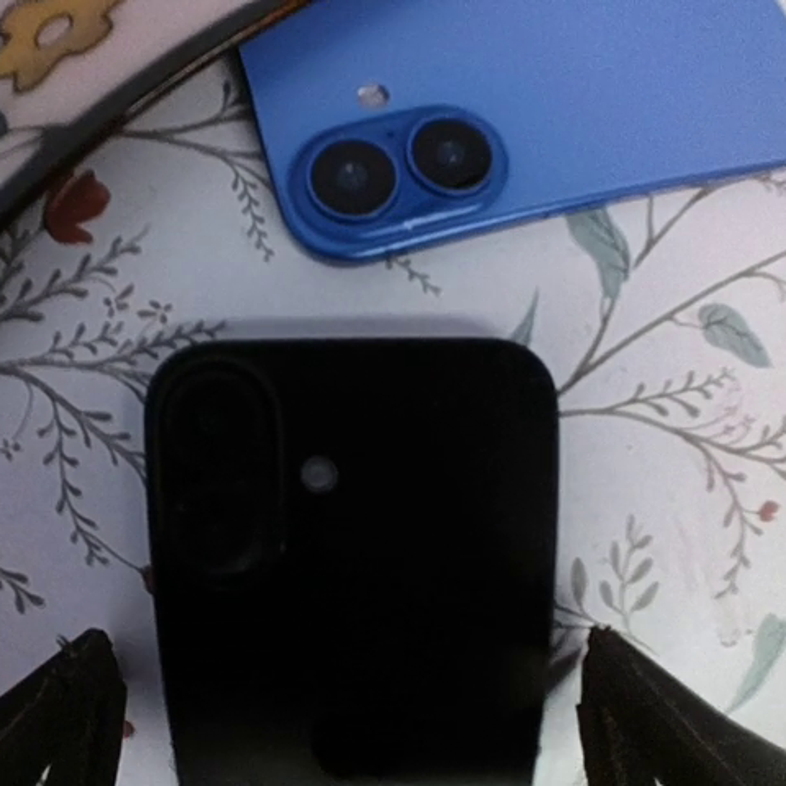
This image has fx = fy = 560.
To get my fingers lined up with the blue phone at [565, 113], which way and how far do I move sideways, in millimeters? 42 mm to the right
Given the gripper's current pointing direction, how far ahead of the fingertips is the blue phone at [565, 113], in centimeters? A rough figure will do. 5 cm
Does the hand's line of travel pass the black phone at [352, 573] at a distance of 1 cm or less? no
